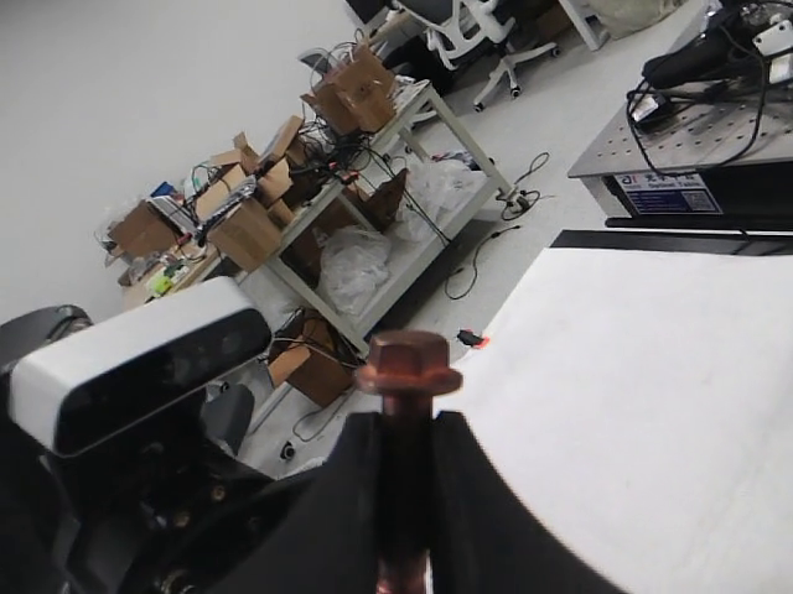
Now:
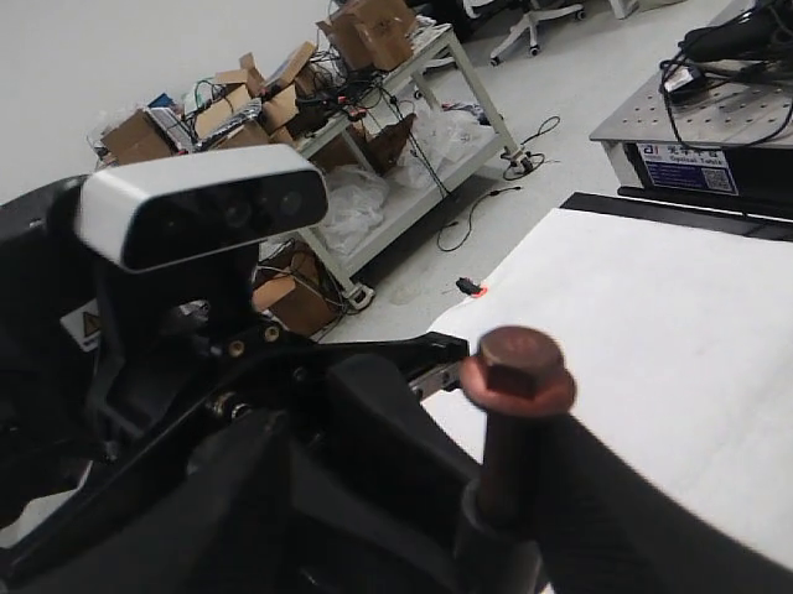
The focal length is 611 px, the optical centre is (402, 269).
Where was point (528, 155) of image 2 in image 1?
[523, 193]
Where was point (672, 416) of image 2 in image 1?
[686, 451]
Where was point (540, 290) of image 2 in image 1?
[540, 333]
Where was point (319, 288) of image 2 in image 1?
[334, 353]
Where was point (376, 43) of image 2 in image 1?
[359, 108]
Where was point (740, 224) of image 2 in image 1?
[727, 243]
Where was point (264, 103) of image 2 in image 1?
[259, 179]
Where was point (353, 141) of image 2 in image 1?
[350, 203]
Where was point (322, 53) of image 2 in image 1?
[310, 124]
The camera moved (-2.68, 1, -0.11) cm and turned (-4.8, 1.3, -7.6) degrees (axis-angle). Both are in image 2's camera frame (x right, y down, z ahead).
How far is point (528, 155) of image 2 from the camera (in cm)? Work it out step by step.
In image 1: (523, 193)
Lens distortion: small
With the camera's turn undone = (523, 193) rotated by (4.8, -1.3, 7.6) degrees = (523, 157)
Shift in x = 523 − 528 = -5 px, too small to triangulate
Estimated depth ≈ 280.0 cm
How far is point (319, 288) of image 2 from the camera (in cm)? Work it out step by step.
In image 1: (334, 353)
Lens distortion: small
With the camera's turn undone = (334, 353) rotated by (4.8, -1.3, 7.6) degrees = (313, 291)
Shift in x = 313 − 319 = -6 px, too small to triangulate
Estimated depth ≈ 270.9 cm
